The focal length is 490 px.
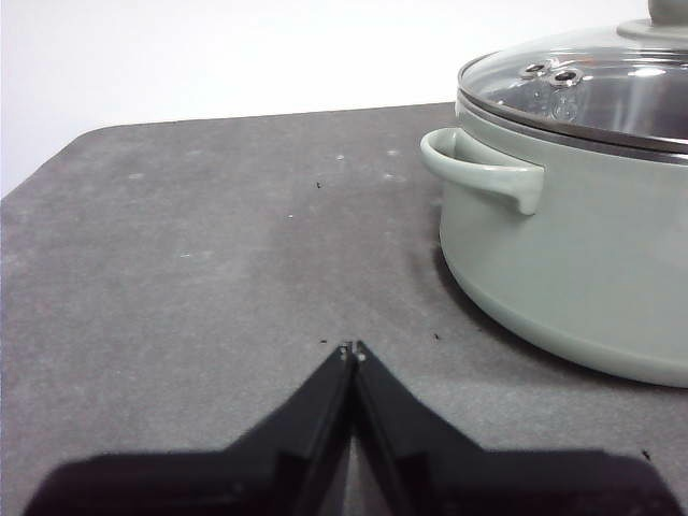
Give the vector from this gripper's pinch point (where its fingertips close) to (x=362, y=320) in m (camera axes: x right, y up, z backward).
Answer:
(0.007, -0.015, -0.195)

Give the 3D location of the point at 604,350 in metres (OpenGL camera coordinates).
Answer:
(0.126, -0.046, -0.245)

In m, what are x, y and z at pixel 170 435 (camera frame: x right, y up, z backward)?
(-0.095, -0.092, -0.255)

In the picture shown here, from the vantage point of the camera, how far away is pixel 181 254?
0.41 metres

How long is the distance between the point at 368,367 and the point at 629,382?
0.22 m

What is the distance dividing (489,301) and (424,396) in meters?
0.07

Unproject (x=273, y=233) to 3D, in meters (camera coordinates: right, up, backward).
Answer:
(-0.069, 0.022, -0.432)

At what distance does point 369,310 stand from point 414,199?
0.581 feet

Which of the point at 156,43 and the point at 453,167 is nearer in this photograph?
the point at 453,167

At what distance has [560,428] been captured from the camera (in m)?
0.25

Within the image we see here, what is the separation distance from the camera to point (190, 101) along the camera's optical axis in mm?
723

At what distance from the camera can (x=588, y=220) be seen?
8.72 inches

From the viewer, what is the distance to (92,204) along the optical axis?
49.6 centimetres

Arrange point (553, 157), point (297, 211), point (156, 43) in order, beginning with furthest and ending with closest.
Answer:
point (156, 43), point (297, 211), point (553, 157)

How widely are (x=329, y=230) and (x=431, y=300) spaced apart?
0.428 ft

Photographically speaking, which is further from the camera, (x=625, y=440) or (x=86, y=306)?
(x=86, y=306)

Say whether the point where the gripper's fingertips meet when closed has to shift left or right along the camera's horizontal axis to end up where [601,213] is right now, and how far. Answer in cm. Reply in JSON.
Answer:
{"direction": "right", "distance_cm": 11.0}

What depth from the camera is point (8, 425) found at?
0.871 feet

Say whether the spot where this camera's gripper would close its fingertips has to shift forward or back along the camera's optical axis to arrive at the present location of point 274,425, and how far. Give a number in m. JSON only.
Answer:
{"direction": "back", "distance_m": 0.045}

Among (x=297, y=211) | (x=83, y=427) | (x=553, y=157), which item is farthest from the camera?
(x=297, y=211)

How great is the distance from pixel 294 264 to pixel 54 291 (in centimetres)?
18.0

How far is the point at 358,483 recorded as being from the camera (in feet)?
0.75

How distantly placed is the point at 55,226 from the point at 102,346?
20.6cm

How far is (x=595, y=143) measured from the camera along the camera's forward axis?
210mm

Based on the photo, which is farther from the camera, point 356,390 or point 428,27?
point 428,27

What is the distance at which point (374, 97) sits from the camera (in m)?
0.76

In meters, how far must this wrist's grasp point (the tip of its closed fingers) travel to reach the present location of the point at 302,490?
0.06
